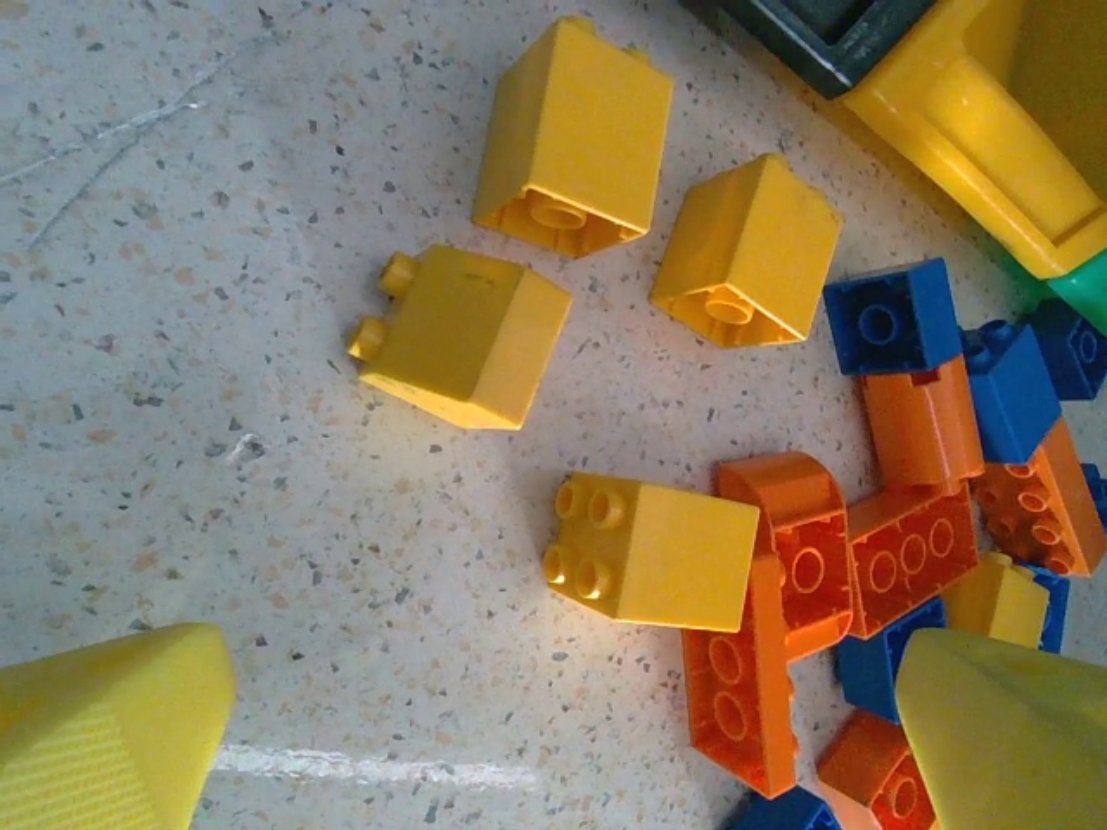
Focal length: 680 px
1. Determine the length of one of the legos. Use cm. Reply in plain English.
That's around 4.8cm.
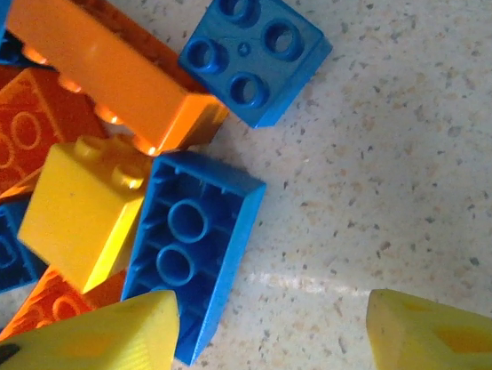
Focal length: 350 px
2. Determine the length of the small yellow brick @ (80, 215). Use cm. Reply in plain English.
That's around 5.0cm.
